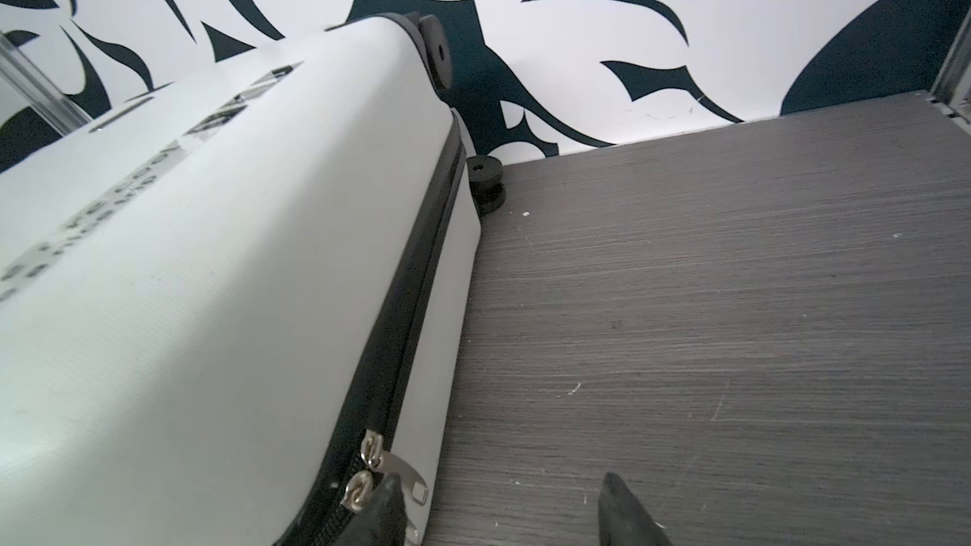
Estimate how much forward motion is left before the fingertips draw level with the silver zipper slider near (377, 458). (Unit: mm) The approach depth from the fingertips to the silver zipper slider near (377, 458) is about 48 mm.
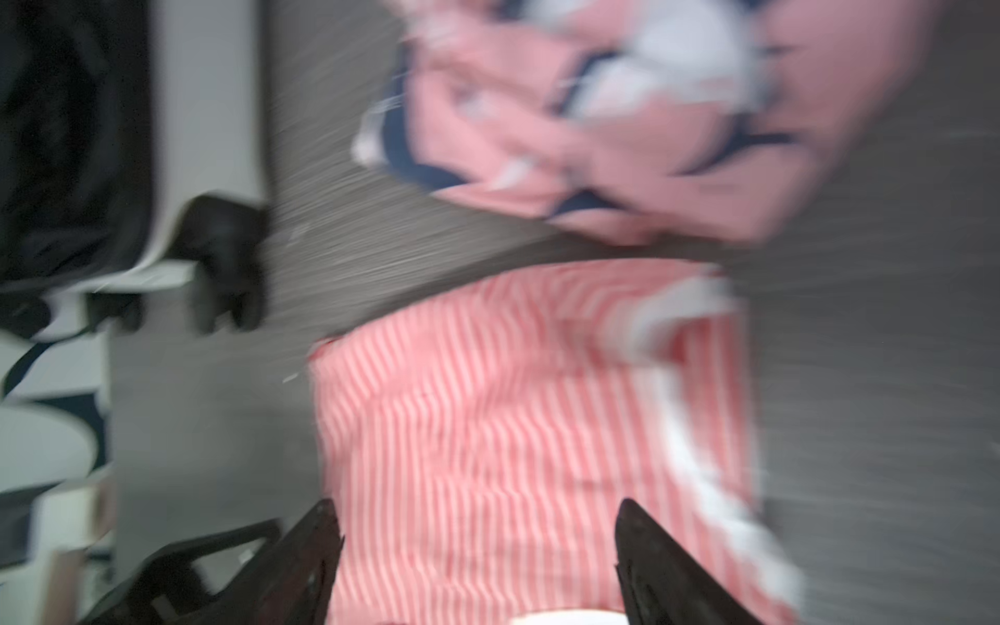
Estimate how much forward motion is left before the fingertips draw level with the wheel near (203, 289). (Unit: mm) The approach depth from the fingertips to the wheel near (203, 289) is about 205 mm.
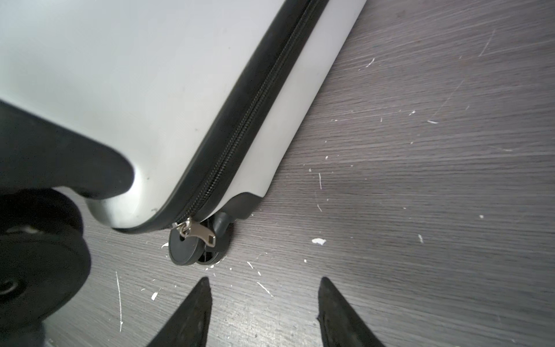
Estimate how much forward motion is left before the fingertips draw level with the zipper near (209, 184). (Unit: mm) The approach depth from the fingertips to the zipper near (209, 184) is about 49 mm.
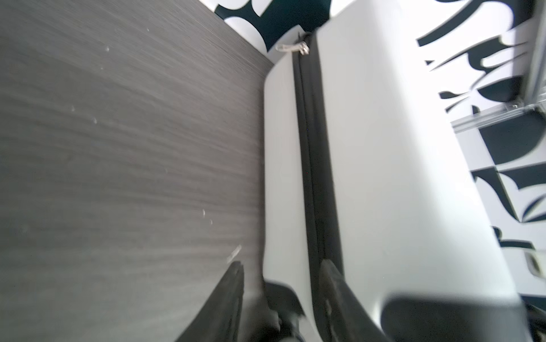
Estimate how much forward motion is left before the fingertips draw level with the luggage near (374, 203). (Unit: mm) The approach depth from the fingertips to the luggage near (374, 203) is about 59 mm.
